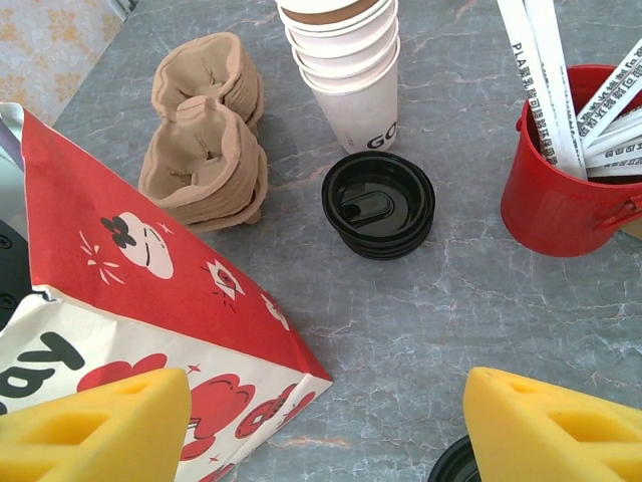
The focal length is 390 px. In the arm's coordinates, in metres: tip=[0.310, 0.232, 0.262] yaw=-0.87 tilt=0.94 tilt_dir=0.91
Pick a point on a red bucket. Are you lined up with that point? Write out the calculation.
Red bucket: at (560, 215)
Going straight down, the gripper lands at: (412, 416)
Offset right in the image ≈ 0.119 m
Offset up in the image ≈ 0.123 m
Image right, in the arm's axes = (cos(yaw), sin(yaw)) = (cos(-0.87), sin(-0.87)) = (0.645, -0.764)
Image up, in the arm's axes = (-sin(yaw), cos(yaw)) = (0.764, 0.645)
Move = offset right × image right + offset up × image up = 0.119 × (0.645, -0.764) + 0.123 × (0.764, 0.645) = (0.171, -0.012) m
New position = tip + move = (0.310, 0.232) + (0.171, -0.012) = (0.481, 0.220) m
Distance to move = √(0.171² + (-0.012)²) = 0.171 m
Lined up (within 0.02 m)? 0.171 ≥ 0.02, so no
